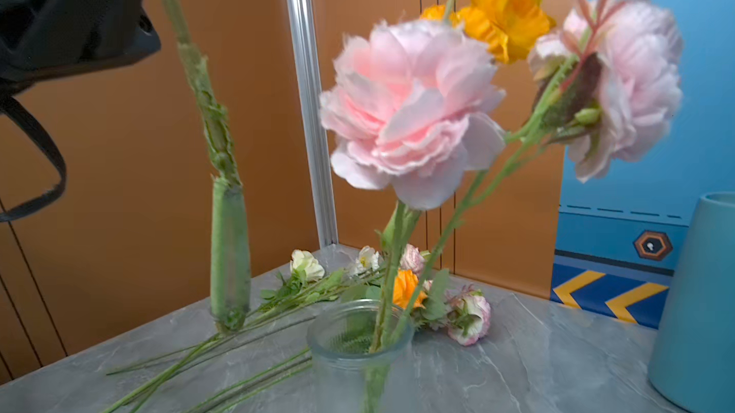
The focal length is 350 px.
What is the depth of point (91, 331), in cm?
65.6
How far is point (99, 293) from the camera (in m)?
0.656
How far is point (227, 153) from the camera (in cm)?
13.7
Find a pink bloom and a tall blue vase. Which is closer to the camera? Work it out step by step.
Pink bloom: at (411, 97), depth ≈ 12.2 cm
Tall blue vase: at (720, 333), depth ≈ 34.2 cm
Comparison: 12.2 < 34.2
Answer: pink bloom
